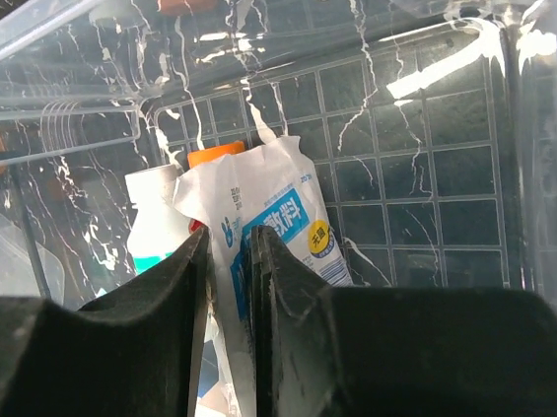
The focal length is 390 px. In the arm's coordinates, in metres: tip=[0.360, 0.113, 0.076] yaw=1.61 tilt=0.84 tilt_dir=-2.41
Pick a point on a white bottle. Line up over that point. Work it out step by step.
White bottle: pixel (159, 229)
Where the gripper would land: (305, 195)
Error right in the picture ≈ -0.061 m
Error up in the picture ≈ -0.018 m
Picture right, in the arm's axes = (cos(yaw), sin(yaw)) = (cos(1.61), sin(1.61)) = (-0.039, 0.999)
Picture up, in the arm's axes = (-sin(yaw), cos(yaw)) = (-0.999, -0.039)
Move = error right · picture right + error up · picture up = -0.061 · (-0.039, 0.999) + (-0.018) · (-0.999, -0.039) = (0.020, -0.060) m
Goal = tip + move = (0.360, 0.113) + (0.020, -0.060) = (0.380, 0.053) m
Distance to move = √(0.020² + (-0.060)²) = 0.063 m
Lined up before the move (within 0.02 m)? 0.063 ≥ 0.02, so no
